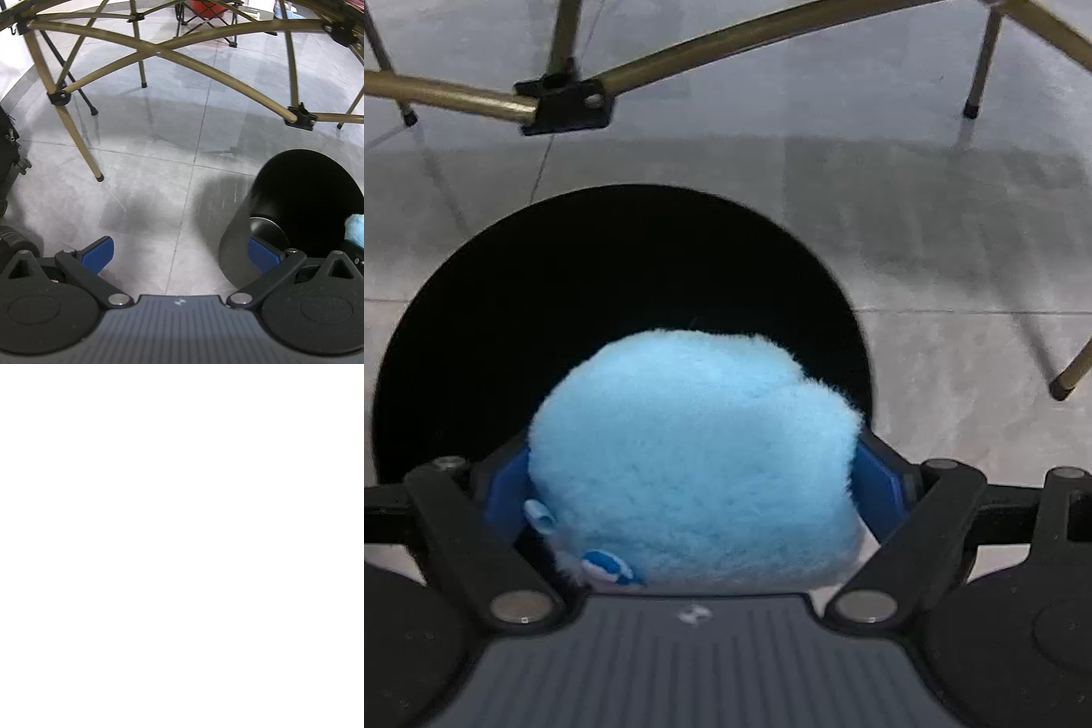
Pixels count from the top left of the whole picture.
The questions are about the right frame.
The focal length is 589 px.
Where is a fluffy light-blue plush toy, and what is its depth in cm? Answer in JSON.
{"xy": [696, 453], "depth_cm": 10.8}
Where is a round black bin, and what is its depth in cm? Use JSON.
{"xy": [617, 312], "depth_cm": 36.2}
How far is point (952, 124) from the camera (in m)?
0.72
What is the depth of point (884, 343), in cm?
54.6
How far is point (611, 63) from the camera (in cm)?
83.5
